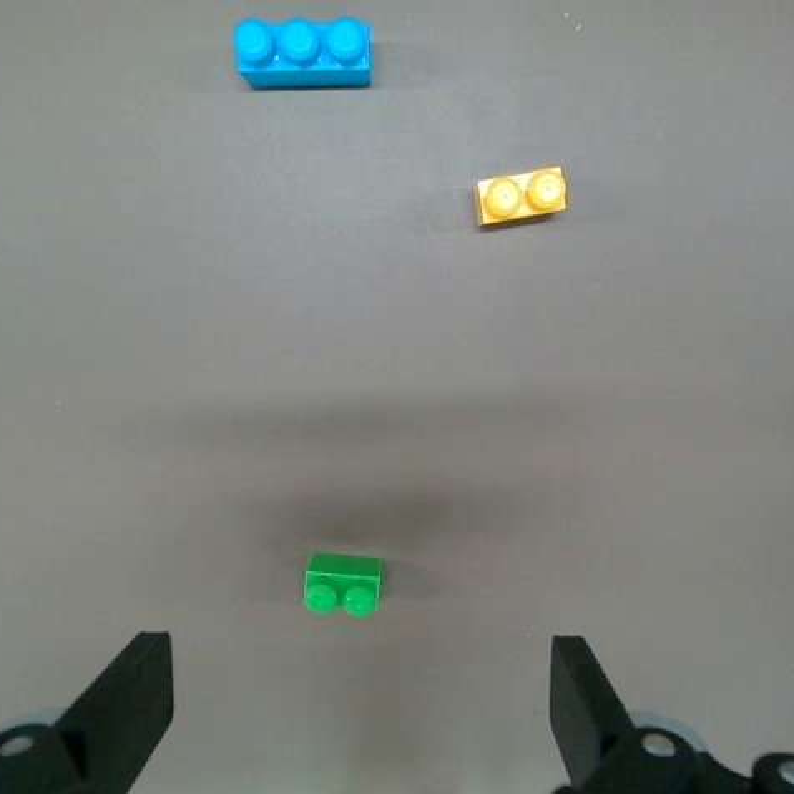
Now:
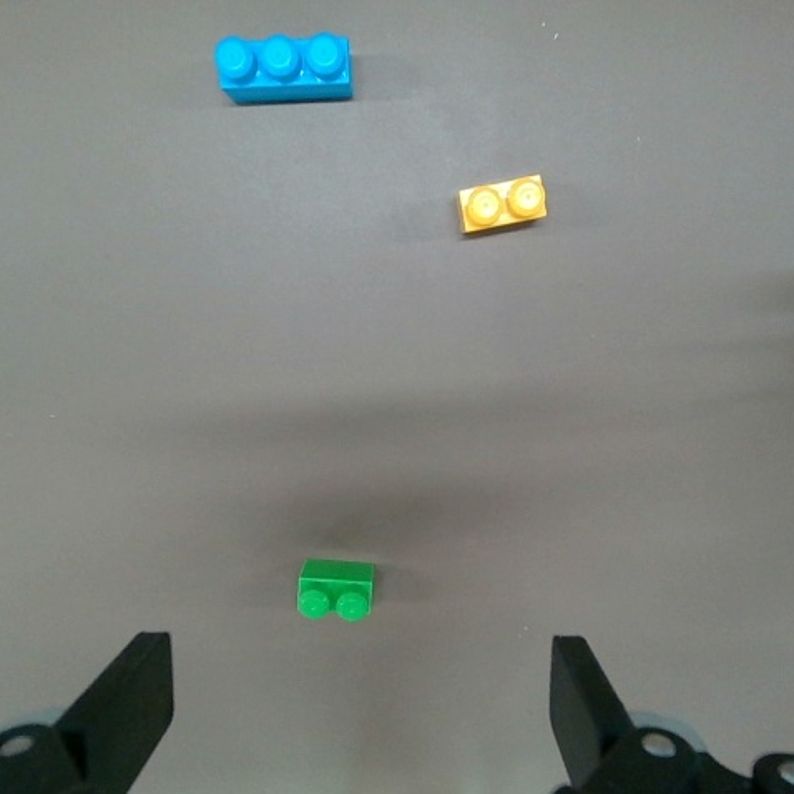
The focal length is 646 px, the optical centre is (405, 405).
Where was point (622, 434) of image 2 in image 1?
[635, 432]
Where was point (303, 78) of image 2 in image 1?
[322, 64]
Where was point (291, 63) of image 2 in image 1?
[311, 48]
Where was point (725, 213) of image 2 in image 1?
[745, 210]
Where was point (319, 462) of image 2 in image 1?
[329, 455]
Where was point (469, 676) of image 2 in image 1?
[475, 675]
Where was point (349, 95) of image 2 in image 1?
[368, 82]
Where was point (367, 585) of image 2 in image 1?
[375, 580]
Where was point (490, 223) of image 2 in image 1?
[509, 215]
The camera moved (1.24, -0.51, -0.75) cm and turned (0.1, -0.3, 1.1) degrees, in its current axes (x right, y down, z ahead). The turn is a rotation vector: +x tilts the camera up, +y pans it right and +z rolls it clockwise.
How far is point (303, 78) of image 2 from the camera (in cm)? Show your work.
In image 1: (322, 64)
Lens distortion: small
Corrected for the turn = (322, 64) rotated by (-0.1, 0.3, -1.1) degrees = (319, 67)
Disparity in x = 319 - 303 = 16 px
Pixels from centre = 319 - 405 = -86 px
Depth = (focal length · move right - pixels from centre · move ahead) / disparity = (646 · 1.24 - (-86) · (-0.75)) / 16 = (801.04 - 64.5) / 16 = 736.54 / 16 = 46.0 cm
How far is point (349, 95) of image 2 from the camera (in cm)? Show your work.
In image 1: (368, 82)
Lens distortion: small
Corrected for the turn = (368, 82) rotated by (-0.1, 0.3, -1.1) degrees = (365, 84)
Disparity in x = 365 - 349 = 16 px
Pixels from centre = 365 - 405 = -40 px
Depth = (focal length · move right - pixels from centre · move ahead) / disparity = (646 · 1.24 - (-40) · (-0.75)) / 16 = (801.04 - 30) / 16 = 771.04 / 16 = 48.2 cm
